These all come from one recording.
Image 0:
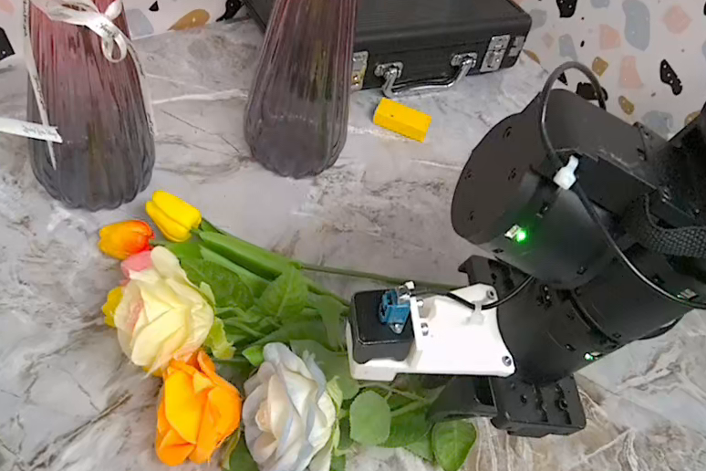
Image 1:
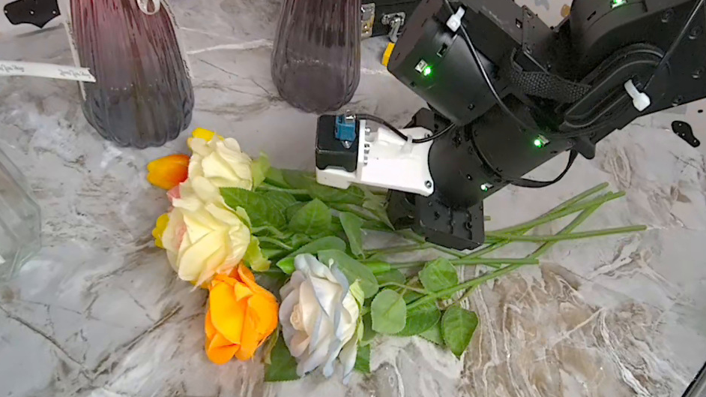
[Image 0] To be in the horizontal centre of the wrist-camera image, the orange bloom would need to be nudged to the right.
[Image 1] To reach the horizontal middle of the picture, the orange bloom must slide right.
